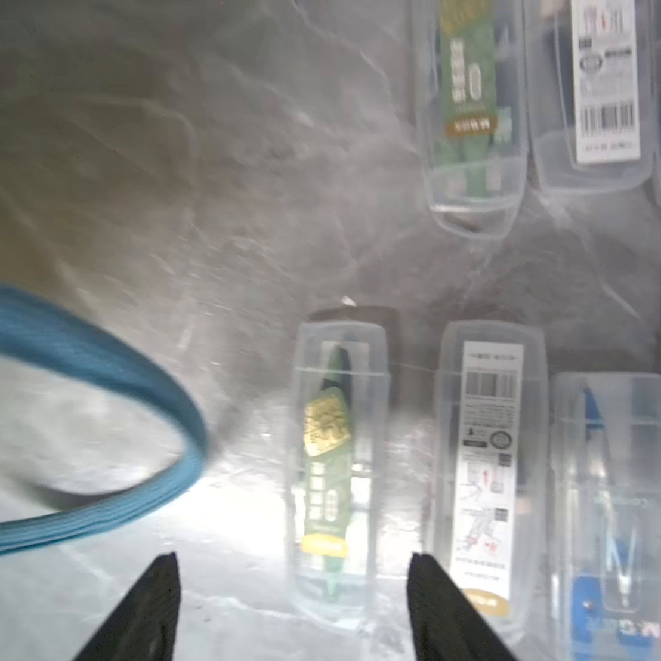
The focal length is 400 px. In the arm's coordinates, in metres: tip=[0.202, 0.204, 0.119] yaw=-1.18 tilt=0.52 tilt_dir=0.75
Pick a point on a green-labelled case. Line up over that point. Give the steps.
Green-labelled case: pixel (335, 471)
Spot straight below the gripper: (326, 463)
Offset right in the image ≈ 0.005 m
Offset up in the image ≈ -0.003 m
Image right, in the arm's axes = (cos(yaw), sin(yaw)) = (cos(-1.18), sin(-1.18)) = (0.381, -0.925)
Image up, in the arm's axes = (-sin(yaw), cos(yaw)) = (0.925, 0.381)
Move = offset right · image right + offset up · image up = 0.005 · (0.381, -0.925) + (-0.003) · (0.925, 0.381) = (-0.001, -0.006) m
New position = tip + move = (0.202, 0.204) + (-0.001, -0.006) = (0.201, 0.198) m
Length of the move = √((-0.001)² + (-0.006)²) = 0.006 m
Already lined up (within 0.02 m)? 0.006 < 0.02, so yes
